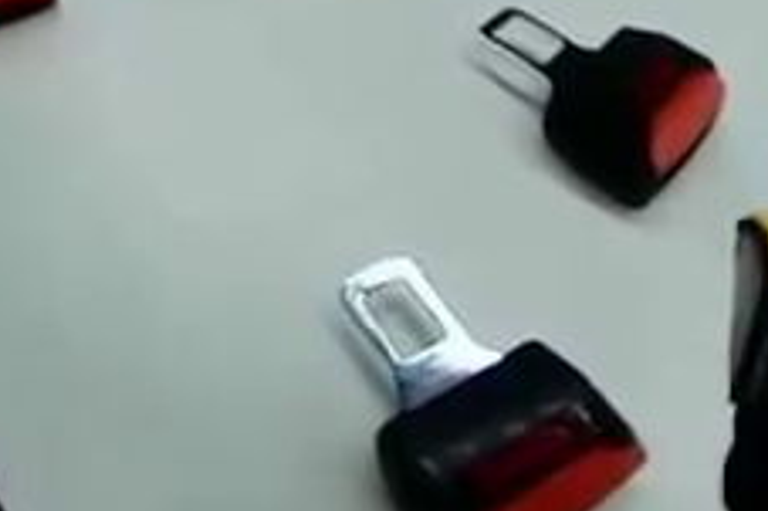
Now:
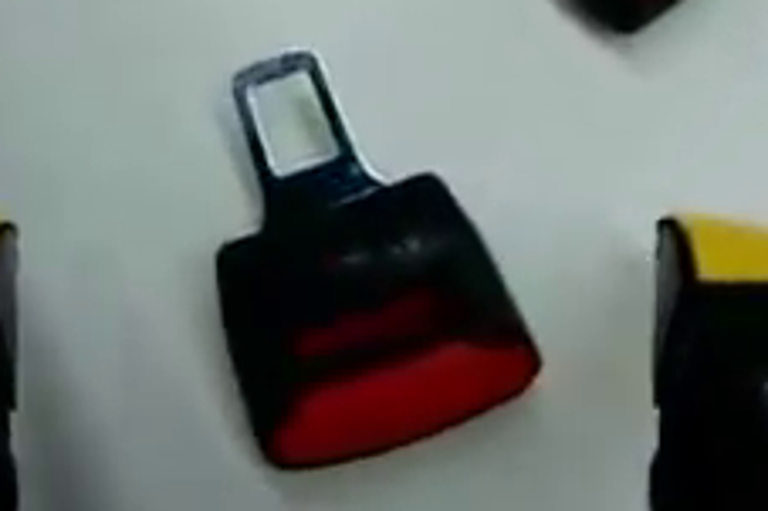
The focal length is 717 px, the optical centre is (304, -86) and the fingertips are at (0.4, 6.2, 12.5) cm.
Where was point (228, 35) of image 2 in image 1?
[312, 249]
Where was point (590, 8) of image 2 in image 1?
[609, 192]
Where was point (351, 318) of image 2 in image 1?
[508, 454]
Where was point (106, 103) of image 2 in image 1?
[214, 319]
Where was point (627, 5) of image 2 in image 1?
[641, 187]
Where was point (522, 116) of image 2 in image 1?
[574, 285]
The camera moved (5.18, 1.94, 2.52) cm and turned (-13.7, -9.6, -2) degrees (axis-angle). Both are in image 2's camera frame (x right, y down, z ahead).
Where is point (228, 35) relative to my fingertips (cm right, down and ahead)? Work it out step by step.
In image 1: (312, 249)
Lens distortion: noticeable, but triangulation still works here
Corrected for the turn = (312, 249) rotated by (13.7, 9.6, 2) degrees = (421, 63)
Parallax in x = 421 - 228 = 193 px
Pixels from centre = 421 - 304 = 117 px
Depth = (focal length * move right - pixels from centre * move ahead) / parallax = (717 * 5.18 - 117 * 2.52) / 193 = (3714.06 - 294.84) / 193 = 3419.22 / 193 = 17.7 cm
Right of the camera = (x - centre x) * depth / focal length = (228 - 304) * 17.7 / 717 = -1.9 cm
Down from the camera = (y - centre y) * depth / focal length = (35 - (-86)) * 17.7 / 717 = 3.0 cm
Offset = (right, down, depth) - fingertips = (-1.9, 3.0, 17.7) - (0.4, 6.2, 12.5) = (-2.3, -3.2, 5.2) cm
Would closing now pinch that exact spot? no
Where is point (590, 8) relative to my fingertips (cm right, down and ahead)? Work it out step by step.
In image 1: (609, 192)
Lens distortion: too large to triangulate
Depth ≈ 16.9 cm
Right of the camera ≈ 7.2 cm
Down from the camera ≈ 2.4 cm
Offset = (right, down, depth) - fingertips = (7.2, 2.4, 16.9) - (0.4, 6.2, 12.5) = (6.8, -3.8, 4.4) cm
Would closing now pinch that exact spot? no
